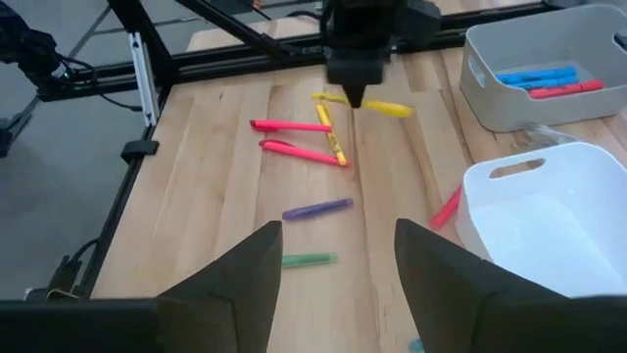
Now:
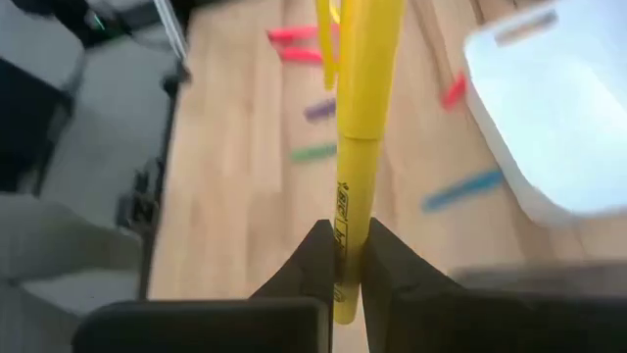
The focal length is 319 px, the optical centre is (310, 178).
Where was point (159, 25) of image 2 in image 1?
[135, 92]
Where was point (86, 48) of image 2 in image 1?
[45, 100]
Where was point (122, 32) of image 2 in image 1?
[93, 93]
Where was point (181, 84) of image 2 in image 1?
[145, 156]
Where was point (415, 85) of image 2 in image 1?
[403, 200]
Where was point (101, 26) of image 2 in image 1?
[68, 80]
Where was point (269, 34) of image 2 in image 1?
[252, 122]
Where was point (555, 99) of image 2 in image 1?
[544, 238]
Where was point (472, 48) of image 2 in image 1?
[470, 179]
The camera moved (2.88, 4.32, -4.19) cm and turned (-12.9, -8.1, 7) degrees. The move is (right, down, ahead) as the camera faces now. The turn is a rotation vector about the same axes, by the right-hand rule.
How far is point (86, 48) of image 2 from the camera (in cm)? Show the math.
Same point in image 1: (45, 100)
Lens distortion: small
With the camera's turn undone = (45, 100) rotated by (12.9, 8.1, -7) degrees = (88, 61)
Shift in y = 61 - 48 = 13 px
Pixels from centre = 61 - 178 = -117 px
Depth = (focal length * move down - pixels from centre * move ahead) / shift = (319 * 4.32 - (-117) * (-4.19)) / 13 = (1378.08 - 490.23) / 13 = 887.85 / 13 = 68.3 cm
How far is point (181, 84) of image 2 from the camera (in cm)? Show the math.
Same point in image 1: (145, 156)
Lens distortion: small
With the camera's turn undone = (145, 156) rotated by (12.9, 8.1, -7) degrees = (189, 103)
Shift in y = 103 - 84 = 19 px
Pixels from centre = 103 - 178 = -75 px
Depth = (focal length * move down - pixels from centre * move ahead) / shift = (319 * 4.32 - (-75) * (-4.19)) / 19 = (1378.08 - 314.25) / 19 = 1063.83 / 19 = 56.0 cm
